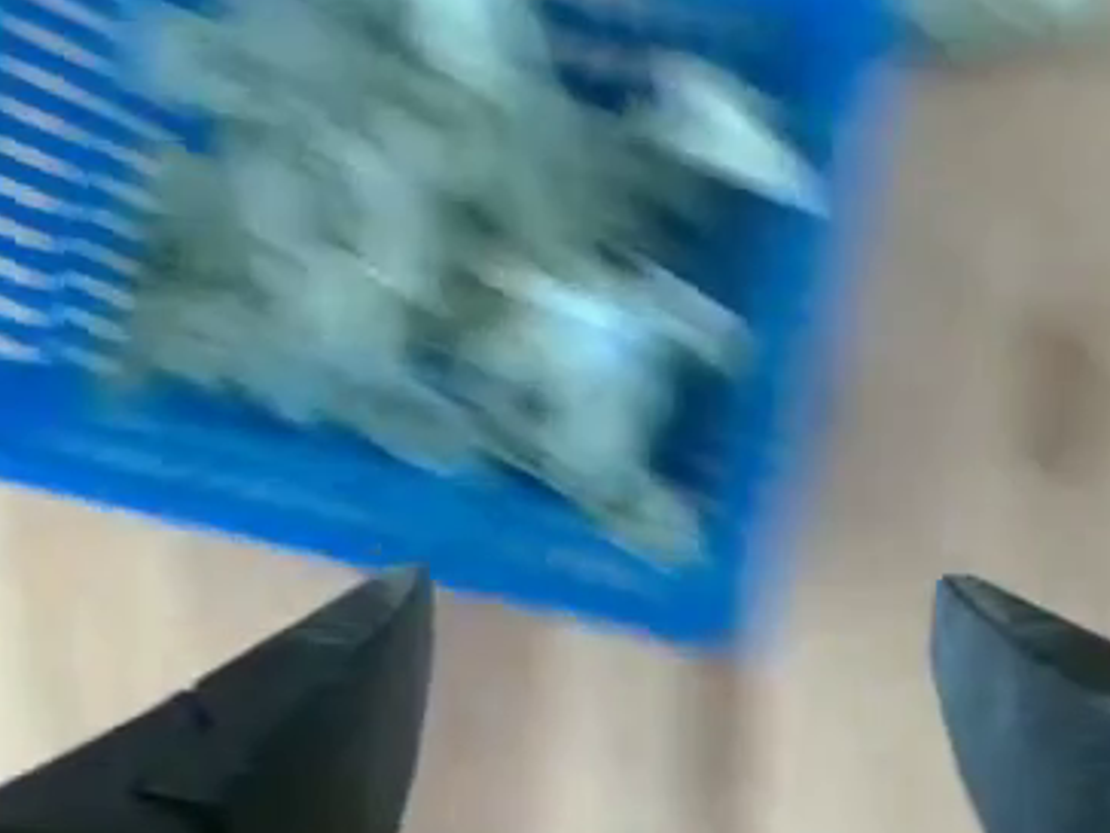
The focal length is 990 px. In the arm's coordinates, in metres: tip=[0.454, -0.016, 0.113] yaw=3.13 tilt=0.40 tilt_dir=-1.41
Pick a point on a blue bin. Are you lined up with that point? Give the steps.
Blue bin: at (388, 263)
Where the gripper would land: (694, 586)
Error right in the picture: about -0.057 m
Error up in the picture: about 0.059 m
Picture right, in the arm's axes = (cos(yaw), sin(yaw)) = (cos(3.13), sin(3.13)) = (-1.000, 0.012)
Picture up, in the arm's axes = (-sin(yaw), cos(yaw)) = (-0.012, -1.000)
Move = error right * picture right + error up * picture up = -0.057 * (-1.000, 0.012) + 0.059 * (-0.012, -1.000) = (0.056, -0.060) m
Target = tip + move = (0.454, -0.016) + (0.056, -0.060) = (0.510, -0.076) m
Distance to move = sqrt(0.056^2 + (-0.060)^2) = 0.082 m
Lined up (within 0.02 m)? 0.082 >= 0.02, so no
